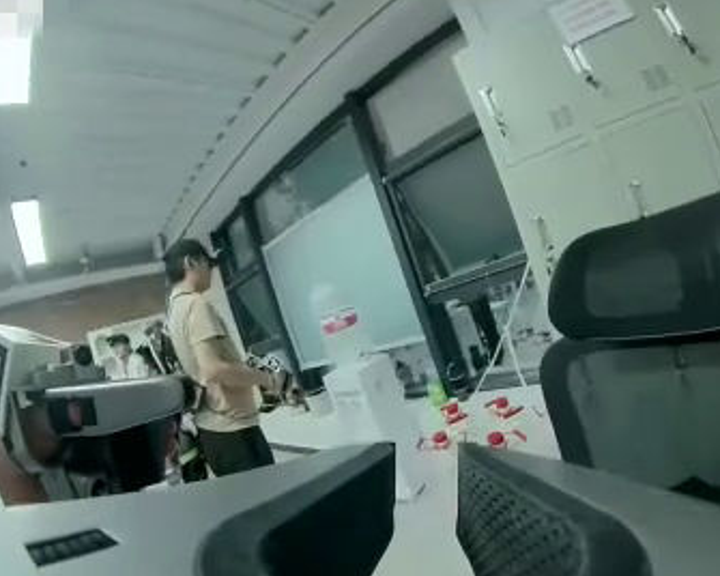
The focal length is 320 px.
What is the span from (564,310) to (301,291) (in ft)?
8.967

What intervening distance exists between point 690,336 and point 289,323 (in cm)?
318.8

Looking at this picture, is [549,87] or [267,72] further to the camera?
[267,72]

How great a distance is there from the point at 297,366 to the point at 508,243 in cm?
237.6

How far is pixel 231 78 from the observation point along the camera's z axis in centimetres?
203.5

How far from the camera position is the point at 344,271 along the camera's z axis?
256.2 centimetres

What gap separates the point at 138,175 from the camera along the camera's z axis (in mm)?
2719

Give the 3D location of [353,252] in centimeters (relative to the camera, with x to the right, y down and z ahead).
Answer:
(-5.1, -26.7, 246.4)

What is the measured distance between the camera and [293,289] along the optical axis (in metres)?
3.079

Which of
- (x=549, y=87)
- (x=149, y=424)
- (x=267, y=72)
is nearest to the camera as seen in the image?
(x=149, y=424)

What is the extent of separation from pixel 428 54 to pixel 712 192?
1841mm

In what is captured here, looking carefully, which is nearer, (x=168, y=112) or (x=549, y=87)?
(x=549, y=87)

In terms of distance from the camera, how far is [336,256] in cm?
260.2

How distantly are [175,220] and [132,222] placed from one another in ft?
1.640

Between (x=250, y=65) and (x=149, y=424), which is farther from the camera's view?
(x=250, y=65)

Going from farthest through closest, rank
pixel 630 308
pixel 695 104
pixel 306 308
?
pixel 306 308, pixel 695 104, pixel 630 308

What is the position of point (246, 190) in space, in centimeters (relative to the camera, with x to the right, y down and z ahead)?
(-117.2, -97.9, 323.9)

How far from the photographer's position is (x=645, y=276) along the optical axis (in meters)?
0.302

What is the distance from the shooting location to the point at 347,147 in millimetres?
2340

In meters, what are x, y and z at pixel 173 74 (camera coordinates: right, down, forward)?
(-1.256, -1.348, 1.805)

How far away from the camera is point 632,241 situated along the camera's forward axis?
0.323 meters

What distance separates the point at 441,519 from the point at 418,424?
610 millimetres

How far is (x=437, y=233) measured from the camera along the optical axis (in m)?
1.993
